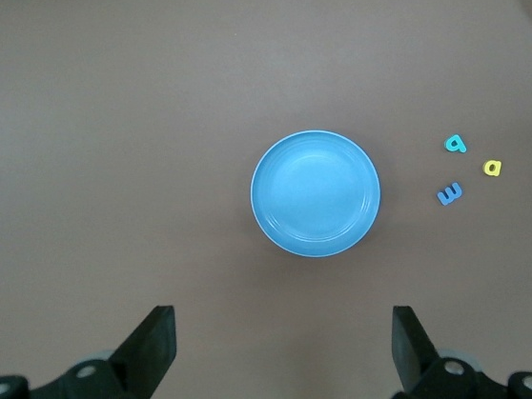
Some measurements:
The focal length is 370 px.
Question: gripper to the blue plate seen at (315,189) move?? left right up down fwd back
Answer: Approximately 21 mm right, 1 mm up and 420 mm forward.

